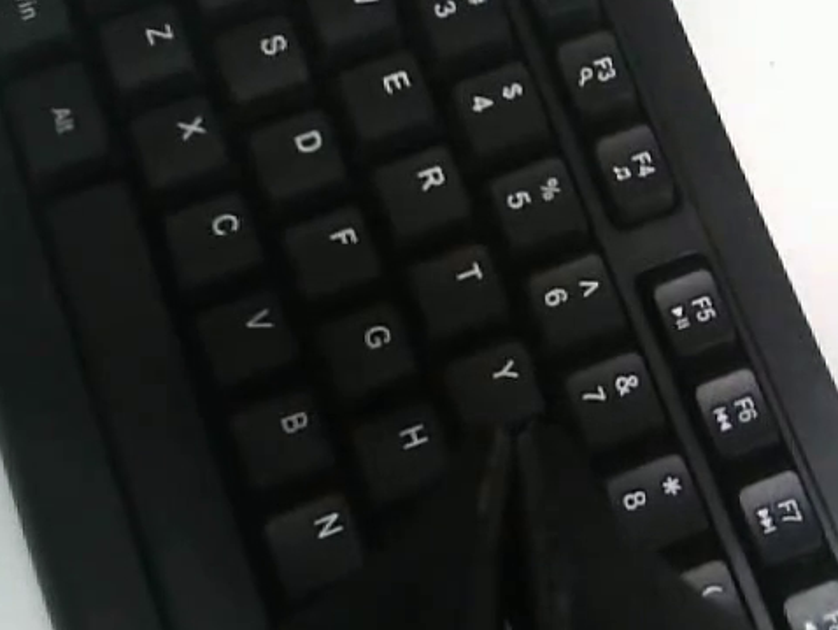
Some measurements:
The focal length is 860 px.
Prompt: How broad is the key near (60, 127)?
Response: Maybe 0.6 inches.

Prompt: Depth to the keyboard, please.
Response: Around 6.3 inches.

